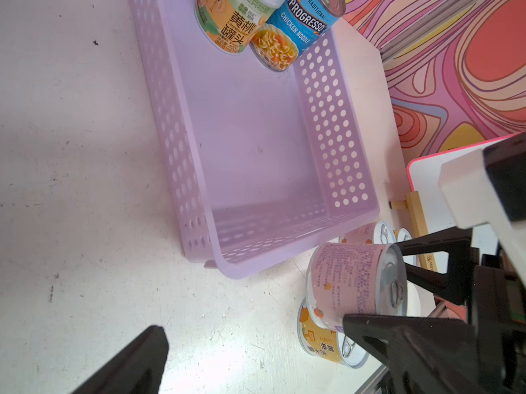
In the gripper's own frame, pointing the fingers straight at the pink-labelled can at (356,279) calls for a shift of 5.9 centimeters right and 3.7 centimeters down.
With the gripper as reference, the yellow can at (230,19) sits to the left.
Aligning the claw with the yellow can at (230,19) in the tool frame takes 5.3 centimeters left and 14.5 centimeters up.
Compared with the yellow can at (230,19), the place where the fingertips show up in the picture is lower.
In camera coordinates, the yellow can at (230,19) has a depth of 26.8 centimeters.
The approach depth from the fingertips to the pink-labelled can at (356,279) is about 7.1 centimeters.
